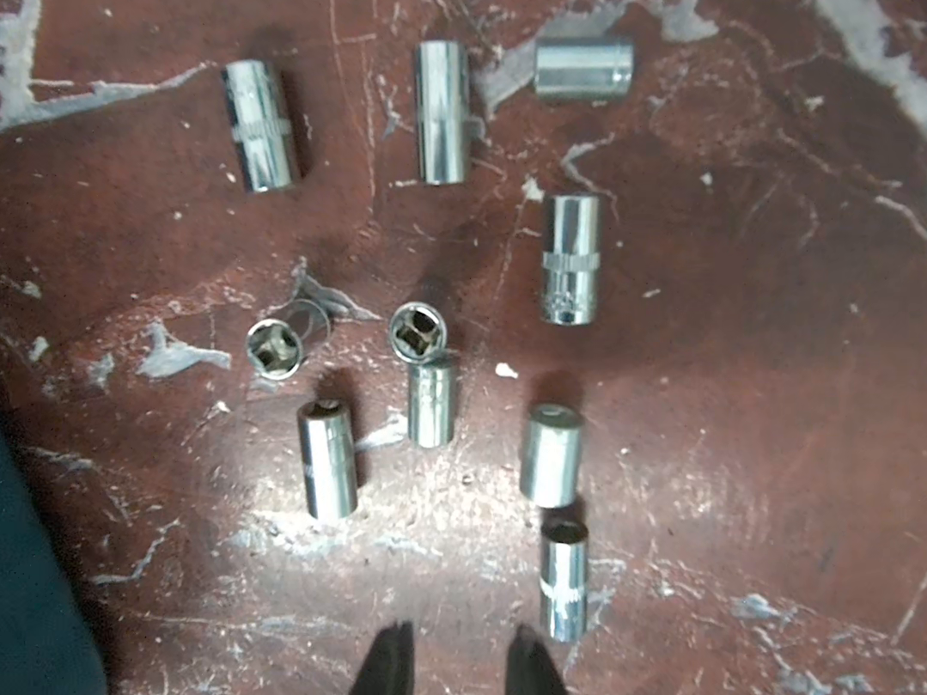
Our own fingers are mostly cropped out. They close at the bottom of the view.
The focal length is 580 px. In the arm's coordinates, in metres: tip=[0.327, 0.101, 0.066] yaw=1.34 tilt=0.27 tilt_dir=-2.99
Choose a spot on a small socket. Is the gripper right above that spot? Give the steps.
Small socket: at (418, 332)
Where the gripper would land: (480, 487)
Offset right in the picture ≈ -0.013 m
Offset up in the picture ≈ 0.042 m
Picture right, in the arm's axes = (cos(yaw), sin(yaw)) = (cos(1.34), sin(1.34)) = (0.229, 0.973)
Picture up, in the arm's axes = (-sin(yaw), cos(yaw)) = (-0.973, 0.229)
Move = offset right · picture right + offset up · picture up = -0.013 · (0.229, 0.973) + 0.042 · (-0.973, 0.229) = (-0.044, -0.003) m
New position = tip + move = (0.327, 0.101) + (-0.044, -0.003) = (0.283, 0.098) m
Length of the move = √((-0.044)² + (-0.003)²) = 0.044 m
Lined up (within 0.02 m)? 0.044 ≥ 0.02, so no
